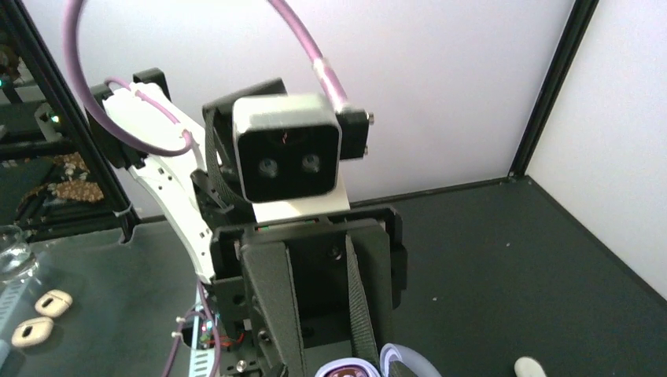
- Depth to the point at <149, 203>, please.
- 79 centimeters
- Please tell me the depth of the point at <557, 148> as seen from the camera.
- 83 centimeters
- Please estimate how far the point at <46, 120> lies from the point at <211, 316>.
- 92 centimeters
